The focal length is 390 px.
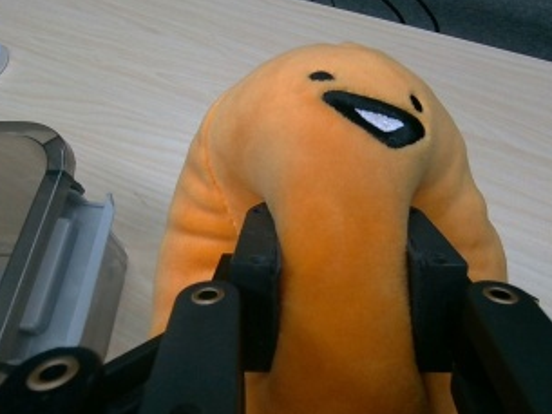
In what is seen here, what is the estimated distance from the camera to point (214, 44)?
44.2 centimetres

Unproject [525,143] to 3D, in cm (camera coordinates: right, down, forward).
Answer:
(22.5, -5.7, 34.1)

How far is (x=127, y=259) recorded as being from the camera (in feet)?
1.072

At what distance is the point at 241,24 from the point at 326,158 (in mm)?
427

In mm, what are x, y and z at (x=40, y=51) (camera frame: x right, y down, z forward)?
(-270, -179, 465)

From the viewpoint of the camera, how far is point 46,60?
0.456m

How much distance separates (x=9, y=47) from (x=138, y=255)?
333mm

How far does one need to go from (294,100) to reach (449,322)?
57mm

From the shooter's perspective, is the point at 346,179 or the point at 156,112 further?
the point at 156,112

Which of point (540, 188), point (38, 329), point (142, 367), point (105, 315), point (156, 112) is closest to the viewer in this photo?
point (142, 367)

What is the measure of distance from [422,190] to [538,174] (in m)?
0.295

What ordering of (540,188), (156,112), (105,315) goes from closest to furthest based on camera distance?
(105,315)
(540,188)
(156,112)

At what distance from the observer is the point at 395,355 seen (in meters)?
0.076

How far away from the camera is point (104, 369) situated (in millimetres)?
65

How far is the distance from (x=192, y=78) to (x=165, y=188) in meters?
0.136

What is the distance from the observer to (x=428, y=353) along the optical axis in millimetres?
76

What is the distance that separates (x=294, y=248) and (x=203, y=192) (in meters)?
0.048

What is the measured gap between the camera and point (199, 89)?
410 millimetres

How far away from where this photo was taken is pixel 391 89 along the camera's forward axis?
9.1 cm

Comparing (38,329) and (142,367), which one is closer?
(142,367)

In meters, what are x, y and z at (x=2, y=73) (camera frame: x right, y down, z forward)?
(-0.304, -0.150, 0.453)

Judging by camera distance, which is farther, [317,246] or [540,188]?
[540,188]

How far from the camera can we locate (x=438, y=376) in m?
0.080
